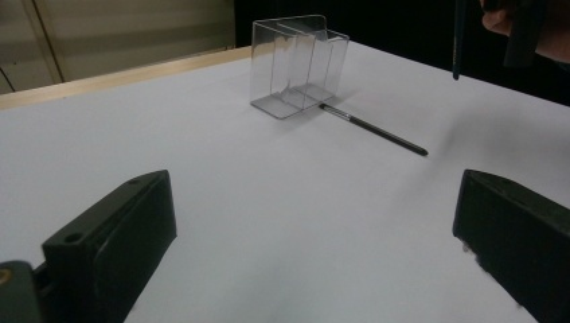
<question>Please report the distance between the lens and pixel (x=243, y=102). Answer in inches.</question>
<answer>15.1 in</answer>
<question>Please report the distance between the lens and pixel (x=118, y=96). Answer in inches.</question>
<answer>14.1 in</answer>
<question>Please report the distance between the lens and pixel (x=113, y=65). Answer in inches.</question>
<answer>56.0 in</answer>
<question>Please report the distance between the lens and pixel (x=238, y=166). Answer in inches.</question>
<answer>11.0 in</answer>
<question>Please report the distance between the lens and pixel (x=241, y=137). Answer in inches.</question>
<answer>12.5 in</answer>
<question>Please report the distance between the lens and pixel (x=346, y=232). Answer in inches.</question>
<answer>9.0 in</answer>
